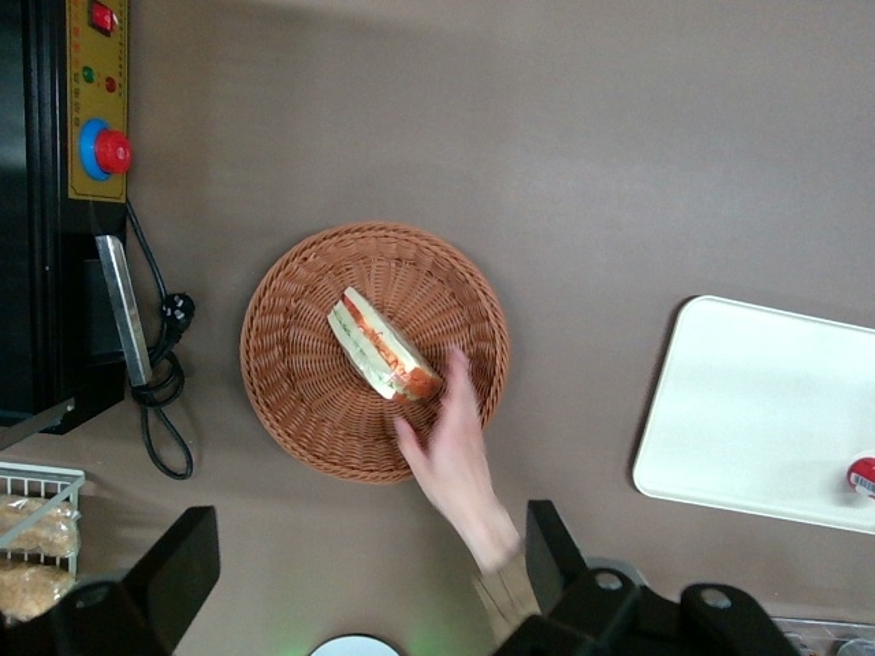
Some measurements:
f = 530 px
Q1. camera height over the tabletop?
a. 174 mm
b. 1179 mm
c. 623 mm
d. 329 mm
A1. c

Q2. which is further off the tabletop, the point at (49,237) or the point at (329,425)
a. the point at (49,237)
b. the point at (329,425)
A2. a

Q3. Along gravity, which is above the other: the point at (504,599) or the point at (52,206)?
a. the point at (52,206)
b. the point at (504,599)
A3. b

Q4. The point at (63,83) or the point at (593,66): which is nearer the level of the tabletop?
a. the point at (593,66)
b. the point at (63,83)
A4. a

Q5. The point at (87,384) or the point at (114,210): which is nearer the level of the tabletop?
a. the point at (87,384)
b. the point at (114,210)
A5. b

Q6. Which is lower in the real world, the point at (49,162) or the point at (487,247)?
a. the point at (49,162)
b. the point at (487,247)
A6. b

